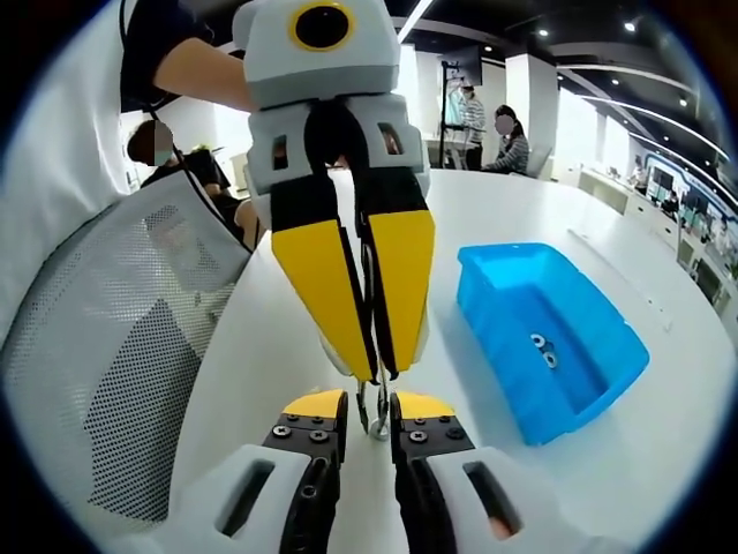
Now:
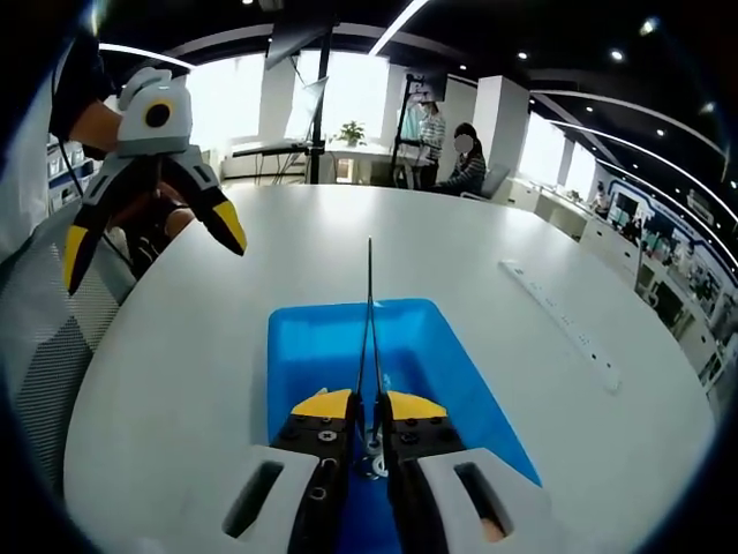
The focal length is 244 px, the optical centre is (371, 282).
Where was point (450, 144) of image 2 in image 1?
[491, 127]
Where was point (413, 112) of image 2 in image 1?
[454, 97]
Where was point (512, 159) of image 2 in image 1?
[550, 138]
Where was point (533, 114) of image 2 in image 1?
[563, 91]
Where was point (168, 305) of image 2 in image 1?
hidden
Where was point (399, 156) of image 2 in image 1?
[446, 141]
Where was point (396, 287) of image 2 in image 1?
hidden
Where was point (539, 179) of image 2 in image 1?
[578, 156]
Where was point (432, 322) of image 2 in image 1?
[555, 260]
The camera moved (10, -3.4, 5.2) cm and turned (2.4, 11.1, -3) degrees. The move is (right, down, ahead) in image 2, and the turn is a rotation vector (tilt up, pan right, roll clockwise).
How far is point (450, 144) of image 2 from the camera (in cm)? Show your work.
In image 1: (491, 127)
Lens distortion: too large to triangulate
Estimated depth ≈ 300.8 cm
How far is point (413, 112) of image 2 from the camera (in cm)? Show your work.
In image 1: (454, 97)
Lens distortion: too large to triangulate
Estimated depth ≈ 150.2 cm
